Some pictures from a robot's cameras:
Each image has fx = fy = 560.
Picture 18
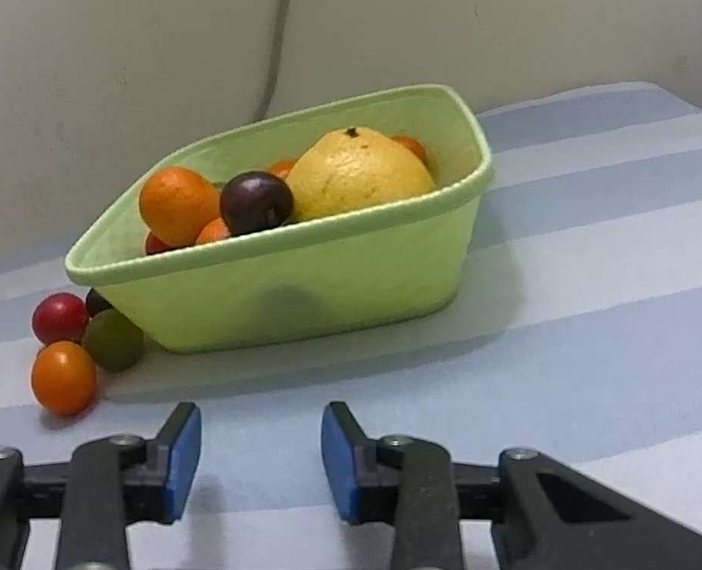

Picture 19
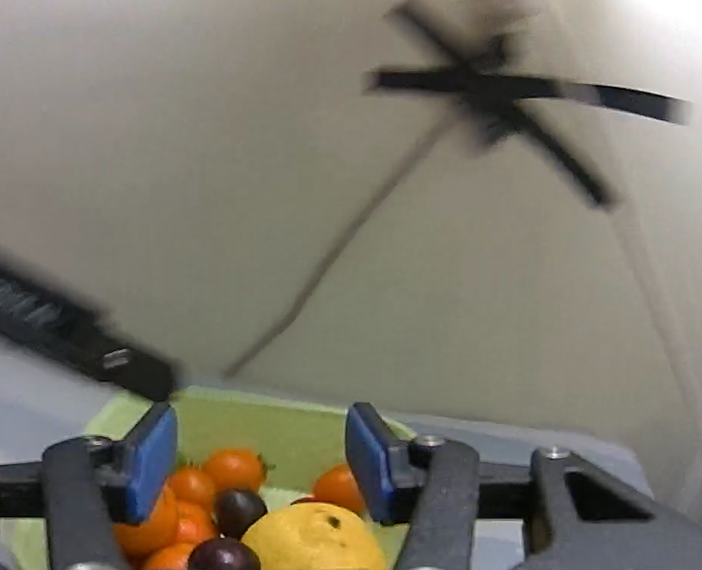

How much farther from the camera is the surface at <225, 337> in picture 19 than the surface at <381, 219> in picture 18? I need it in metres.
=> 0.248 m
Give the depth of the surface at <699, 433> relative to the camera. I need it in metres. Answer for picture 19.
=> 0.370 m
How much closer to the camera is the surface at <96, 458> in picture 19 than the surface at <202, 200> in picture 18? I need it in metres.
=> 0.150 m
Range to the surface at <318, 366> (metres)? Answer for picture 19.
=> 0.412 m
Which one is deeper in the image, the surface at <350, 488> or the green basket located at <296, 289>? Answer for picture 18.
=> the green basket located at <296, 289>
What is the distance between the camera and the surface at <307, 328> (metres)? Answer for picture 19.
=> 0.405 m
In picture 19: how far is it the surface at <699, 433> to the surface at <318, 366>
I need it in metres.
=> 0.310 m
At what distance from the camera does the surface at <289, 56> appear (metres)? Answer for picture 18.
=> 0.410 m
